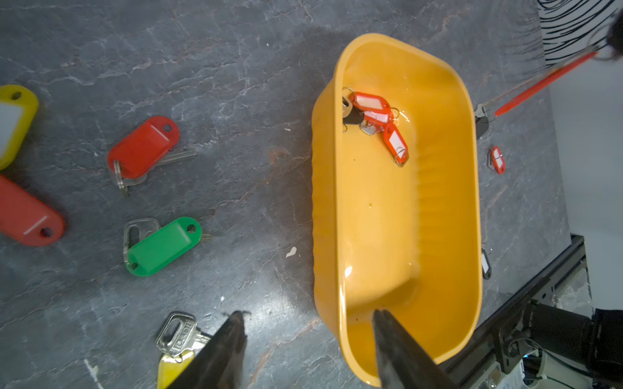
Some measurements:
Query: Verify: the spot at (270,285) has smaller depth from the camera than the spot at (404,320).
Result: yes
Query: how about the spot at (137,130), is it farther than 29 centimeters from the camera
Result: no
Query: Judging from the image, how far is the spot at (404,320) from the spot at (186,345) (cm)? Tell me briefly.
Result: About 20.2 centimeters, straight-line.
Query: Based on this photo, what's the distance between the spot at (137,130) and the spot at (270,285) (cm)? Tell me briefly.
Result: Approximately 14.7 centimeters.
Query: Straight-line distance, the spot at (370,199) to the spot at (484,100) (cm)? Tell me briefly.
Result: Straight line: 28.8 centimeters.
